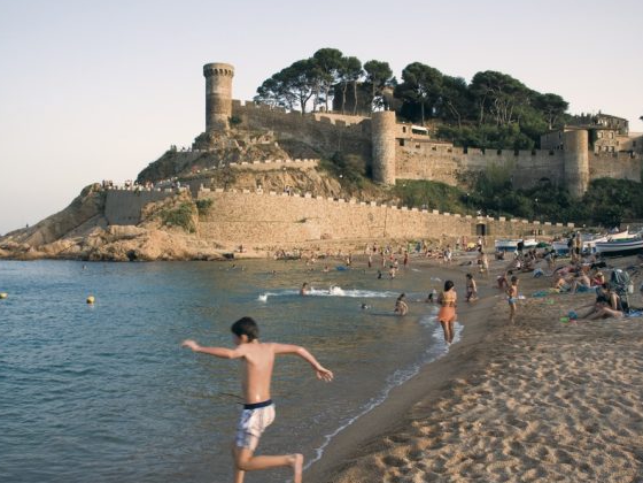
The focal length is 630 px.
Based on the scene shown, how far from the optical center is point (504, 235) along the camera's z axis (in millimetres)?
47726

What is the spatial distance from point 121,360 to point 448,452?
9386 millimetres

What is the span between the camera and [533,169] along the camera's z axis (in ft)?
182

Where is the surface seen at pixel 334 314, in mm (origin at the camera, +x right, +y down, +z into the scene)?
(399, 2210, 19060)

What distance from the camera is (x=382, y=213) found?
4695 centimetres

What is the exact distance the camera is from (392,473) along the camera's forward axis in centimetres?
572

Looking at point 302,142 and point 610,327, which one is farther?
point 302,142

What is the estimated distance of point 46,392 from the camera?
1106 cm

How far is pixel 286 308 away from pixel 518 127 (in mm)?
44807

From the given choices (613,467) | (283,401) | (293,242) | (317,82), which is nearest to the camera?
(613,467)

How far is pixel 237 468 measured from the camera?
4.75 meters

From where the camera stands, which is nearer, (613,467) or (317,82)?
(613,467)

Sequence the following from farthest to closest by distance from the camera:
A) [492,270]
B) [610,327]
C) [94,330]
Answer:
[492,270], [94,330], [610,327]

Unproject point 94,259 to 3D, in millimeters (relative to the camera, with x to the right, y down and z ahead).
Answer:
(-15251, 1193, 42092)

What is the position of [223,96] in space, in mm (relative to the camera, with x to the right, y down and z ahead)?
(-8917, -13194, 56762)

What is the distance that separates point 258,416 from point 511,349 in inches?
290

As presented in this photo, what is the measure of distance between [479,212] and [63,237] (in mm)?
32606

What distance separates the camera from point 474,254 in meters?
40.0

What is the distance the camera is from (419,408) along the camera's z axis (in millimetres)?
7932

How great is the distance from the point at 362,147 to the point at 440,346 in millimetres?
43106

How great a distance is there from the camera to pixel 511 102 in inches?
2542

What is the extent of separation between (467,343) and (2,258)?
4583 centimetres

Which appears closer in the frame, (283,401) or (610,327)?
(283,401)
